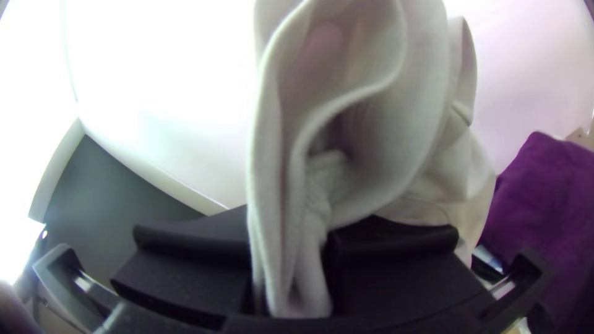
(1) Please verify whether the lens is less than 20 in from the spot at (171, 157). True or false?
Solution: False
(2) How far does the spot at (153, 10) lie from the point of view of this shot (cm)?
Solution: The spot at (153, 10) sits about 31.5 cm away.
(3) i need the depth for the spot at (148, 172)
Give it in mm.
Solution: The depth is 1147 mm.
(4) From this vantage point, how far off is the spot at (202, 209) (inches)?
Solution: That's 56.7 in.
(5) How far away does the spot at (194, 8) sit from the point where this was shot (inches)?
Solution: That's 12.3 in.
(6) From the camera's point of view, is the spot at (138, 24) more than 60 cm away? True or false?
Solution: False
